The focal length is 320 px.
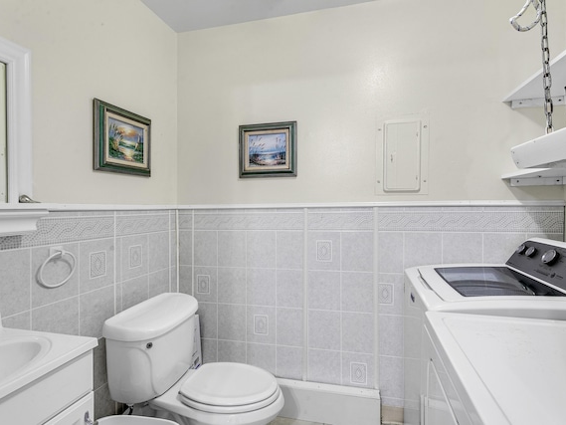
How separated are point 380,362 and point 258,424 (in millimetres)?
780

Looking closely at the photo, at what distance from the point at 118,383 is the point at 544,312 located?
1.63m

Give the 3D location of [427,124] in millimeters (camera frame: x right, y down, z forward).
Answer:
(799, -484, 1720)

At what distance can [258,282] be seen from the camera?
1.96m

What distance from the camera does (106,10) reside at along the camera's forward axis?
1.60m

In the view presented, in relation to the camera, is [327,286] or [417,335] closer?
[417,335]

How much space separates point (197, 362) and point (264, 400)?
27.4 inches

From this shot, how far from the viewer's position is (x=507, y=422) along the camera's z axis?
485mm

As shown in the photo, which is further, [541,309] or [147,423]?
[147,423]

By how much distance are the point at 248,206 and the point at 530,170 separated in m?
1.45

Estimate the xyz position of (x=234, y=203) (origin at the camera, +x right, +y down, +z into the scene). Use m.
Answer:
(-0.31, -0.06, 2.01)

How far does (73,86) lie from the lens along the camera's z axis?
1422 millimetres

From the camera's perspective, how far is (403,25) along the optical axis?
68.8 inches

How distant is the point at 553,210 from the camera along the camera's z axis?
157 cm

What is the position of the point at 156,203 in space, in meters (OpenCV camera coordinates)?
(-0.77, -0.05, 1.95)

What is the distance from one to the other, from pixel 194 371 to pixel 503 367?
1.42 metres

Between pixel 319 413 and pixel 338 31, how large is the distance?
7.27ft

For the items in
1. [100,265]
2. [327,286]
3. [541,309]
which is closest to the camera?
[541,309]

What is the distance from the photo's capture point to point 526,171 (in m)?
1.39

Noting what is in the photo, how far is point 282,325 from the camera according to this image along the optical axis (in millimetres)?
1919

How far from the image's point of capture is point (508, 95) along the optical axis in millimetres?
1533

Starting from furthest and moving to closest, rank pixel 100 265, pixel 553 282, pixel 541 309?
pixel 100 265 → pixel 553 282 → pixel 541 309

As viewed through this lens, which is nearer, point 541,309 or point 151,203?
point 541,309
